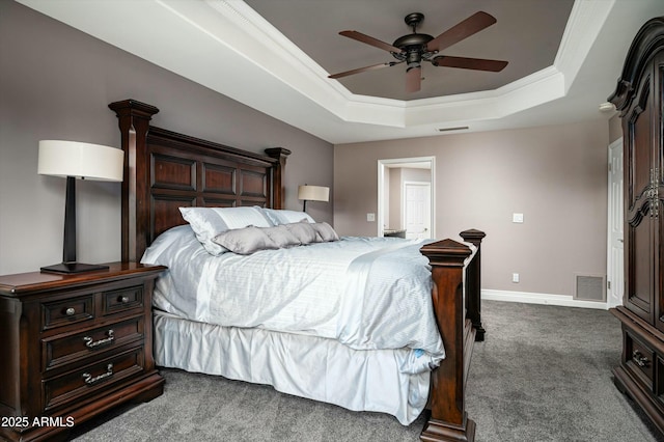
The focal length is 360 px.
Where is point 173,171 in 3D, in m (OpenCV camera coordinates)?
(-1.29, -0.40, 2.92)

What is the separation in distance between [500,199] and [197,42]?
4245 mm

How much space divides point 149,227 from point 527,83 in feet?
13.4

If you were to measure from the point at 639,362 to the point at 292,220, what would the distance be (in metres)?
2.84

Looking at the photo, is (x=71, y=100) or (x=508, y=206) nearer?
(x=71, y=100)

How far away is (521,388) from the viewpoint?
2264mm

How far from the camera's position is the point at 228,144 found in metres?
3.63

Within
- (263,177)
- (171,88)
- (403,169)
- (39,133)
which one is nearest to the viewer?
(39,133)

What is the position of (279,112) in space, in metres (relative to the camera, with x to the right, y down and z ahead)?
(-0.61, -1.26, 4.18)

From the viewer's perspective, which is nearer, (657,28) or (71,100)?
(657,28)

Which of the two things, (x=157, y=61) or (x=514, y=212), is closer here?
(x=157, y=61)

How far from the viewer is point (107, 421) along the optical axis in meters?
1.88

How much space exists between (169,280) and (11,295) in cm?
93

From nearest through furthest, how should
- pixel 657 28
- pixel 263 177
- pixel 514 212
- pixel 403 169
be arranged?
pixel 657 28 < pixel 263 177 < pixel 514 212 < pixel 403 169

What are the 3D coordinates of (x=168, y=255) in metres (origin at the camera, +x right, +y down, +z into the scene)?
(-1.11, 0.24, 2.45)

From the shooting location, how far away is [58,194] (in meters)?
2.23

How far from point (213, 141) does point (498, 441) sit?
3.16 m

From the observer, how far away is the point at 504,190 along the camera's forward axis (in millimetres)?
5000

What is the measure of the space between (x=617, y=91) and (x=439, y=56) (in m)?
1.18

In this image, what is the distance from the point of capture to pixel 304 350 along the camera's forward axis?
203 cm

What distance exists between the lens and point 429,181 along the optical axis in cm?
927

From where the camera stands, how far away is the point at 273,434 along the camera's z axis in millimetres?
1758

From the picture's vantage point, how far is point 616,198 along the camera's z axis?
4219 mm
